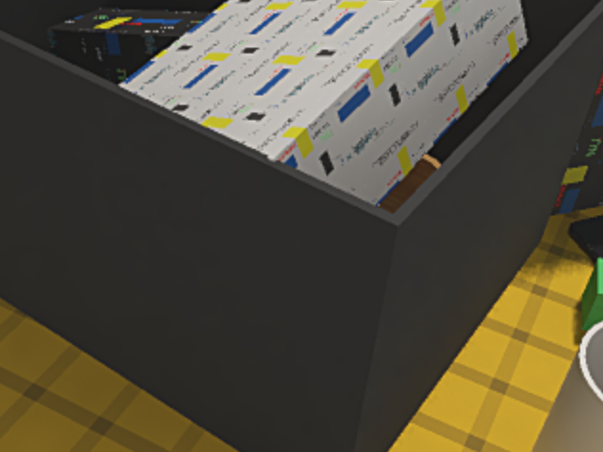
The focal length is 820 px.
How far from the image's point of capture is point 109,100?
1.245 ft

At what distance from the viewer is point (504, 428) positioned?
1.691 feet

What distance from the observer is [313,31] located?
0.43 m

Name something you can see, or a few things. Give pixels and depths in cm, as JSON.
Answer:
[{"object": "box", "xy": [348, 58], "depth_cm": 39.3}]

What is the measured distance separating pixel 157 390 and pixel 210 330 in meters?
0.10

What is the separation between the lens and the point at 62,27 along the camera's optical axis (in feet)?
2.10

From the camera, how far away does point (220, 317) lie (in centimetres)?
42.2

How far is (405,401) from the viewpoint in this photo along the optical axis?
474mm

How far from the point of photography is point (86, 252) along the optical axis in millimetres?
466

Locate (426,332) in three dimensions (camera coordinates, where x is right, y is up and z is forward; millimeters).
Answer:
(67, -58, 442)

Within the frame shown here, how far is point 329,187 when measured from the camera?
0.33 m

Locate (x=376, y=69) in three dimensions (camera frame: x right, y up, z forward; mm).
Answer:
(34, 72, 381)
